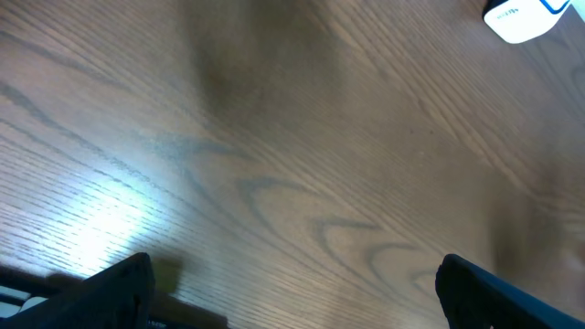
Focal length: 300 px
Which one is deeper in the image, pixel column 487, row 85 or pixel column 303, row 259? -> Pixel column 487, row 85
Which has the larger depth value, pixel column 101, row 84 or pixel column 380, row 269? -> Pixel column 380, row 269
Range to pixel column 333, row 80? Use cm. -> 37.8 cm
